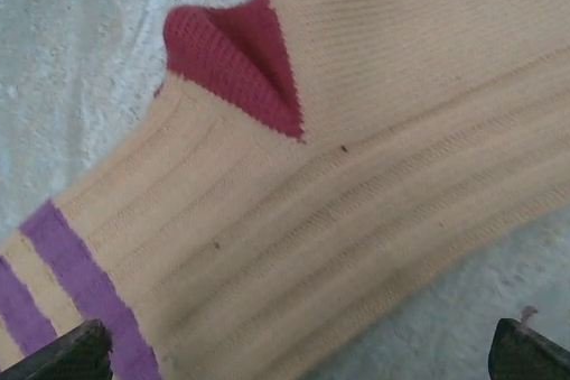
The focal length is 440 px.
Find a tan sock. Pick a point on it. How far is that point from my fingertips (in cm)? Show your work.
Where the fingertips would meet: pixel (300, 344), depth: about 9.5 cm
Tan sock: pixel (357, 124), depth: about 11.0 cm
Forward = object depth - fingertip depth = 11.0 - 9.5 = 1.5 cm
Right of the fingertips: about 1.5 cm
Down from the fingertips: about -5.0 cm
Distance = sqrt(forward^2 + right^2 + down^2) = sqrt(1.5^2 + 1.5^2 + (-5.0)^2) = 5.4 cm
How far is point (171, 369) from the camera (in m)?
0.112
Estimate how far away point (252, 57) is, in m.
0.112
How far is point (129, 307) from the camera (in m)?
0.119
